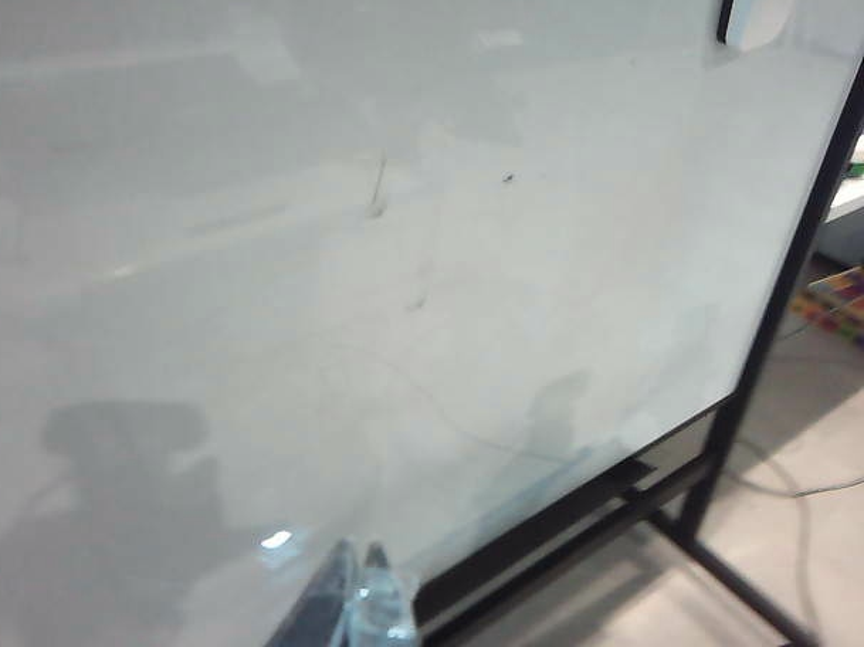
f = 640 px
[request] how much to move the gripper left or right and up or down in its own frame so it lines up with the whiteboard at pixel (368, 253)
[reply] 1.3 inches to the left, 4.2 inches down
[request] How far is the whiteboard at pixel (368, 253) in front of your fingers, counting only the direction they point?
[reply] 13.8 inches
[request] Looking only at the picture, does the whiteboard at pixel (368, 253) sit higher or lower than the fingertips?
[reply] higher
